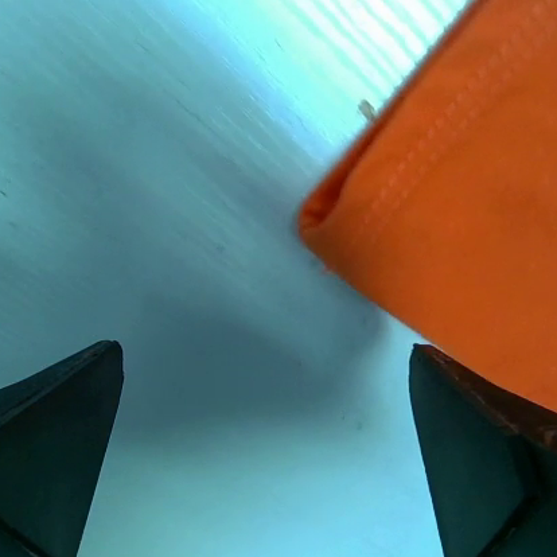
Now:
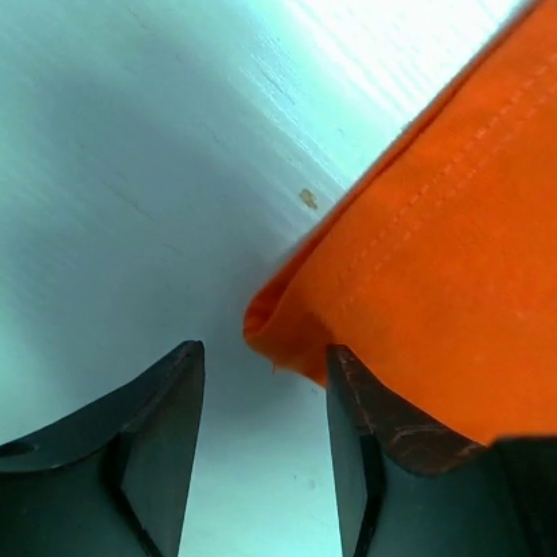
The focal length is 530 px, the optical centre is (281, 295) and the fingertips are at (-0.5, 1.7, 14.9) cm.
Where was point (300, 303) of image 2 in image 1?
[355, 201]
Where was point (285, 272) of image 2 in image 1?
[340, 170]
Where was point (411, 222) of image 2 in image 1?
[467, 108]
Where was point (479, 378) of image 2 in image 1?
[533, 285]
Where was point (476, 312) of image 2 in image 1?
[530, 208]
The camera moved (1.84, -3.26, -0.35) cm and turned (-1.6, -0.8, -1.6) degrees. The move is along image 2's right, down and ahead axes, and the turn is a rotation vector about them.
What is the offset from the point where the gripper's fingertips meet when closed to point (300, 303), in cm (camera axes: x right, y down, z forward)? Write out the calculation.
Match in image 1: (355, 201)
Lens distortion: small
Without the rotation = (355, 201) rotated by (1.6, 0.8, 1.6) degrees = (366, 188)
Shift in y = 188 − 303 = -115 px
Pixels from centre = 188 − 295 = -107 px
Depth = (focal length × move down − pixels from centre × move ahead) ÷ shift = (530 × (-3.26) − (-107) × (-0.35)) ÷ (-115) = (-1727.8 − 37.45) ÷ (-115) = -1765.25 ÷ (-115) = 15.3 cm
Right of the camera = (x − centre x) × depth ÷ focal length = (300 − 281) × 15.3 ÷ 530 = 0.5 cm
Down from the camera = (y − centre y) × depth ÷ focal length = (303 − 295) × 15.3 ÷ 530 = 0.2 cm
Offset = (right, down, depth) − fingertips = (0.5, 0.2, 15.3) − (-0.5, 1.7, 14.9) = (1.0, -1.5, 0.4) cm
Between the fingers? maybe
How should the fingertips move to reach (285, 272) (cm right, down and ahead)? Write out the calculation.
Match in image 1: (340, 170)
Lens distortion: small
Without the rotation = (340, 170) rotated by (1.6, 0.8, 1.6) degrees = (352, 156)
Shift in y = 156 − 272 = -116 px
Pixels from centre = 156 − 295 = -139 px
Depth = (focal length × move down − pixels from centre × move ahead) ÷ shift = (530 × (-3.26) − (-139) × (-0.35)) ÷ (-116) = (-1727.8 − 48.65) ÷ (-116) = -1776.45 ÷ (-116) = 15.3 cm
Right of the camera = (x − centre x) × depth ÷ focal length = (285 − 281) × 15.3 ÷ 530 = 0.1 cm
Down from the camera = (y − centre y) × depth ÷ focal length = (272 − 295) × 15.3 ÷ 530 = -0.7 cm
Offset = (right, down, depth) − fingertips = (0.1, -0.7, 15.3) − (-0.5, 1.7, 14.9) = (0.6, -2.4, 0.4) cm
Between the fingers? no
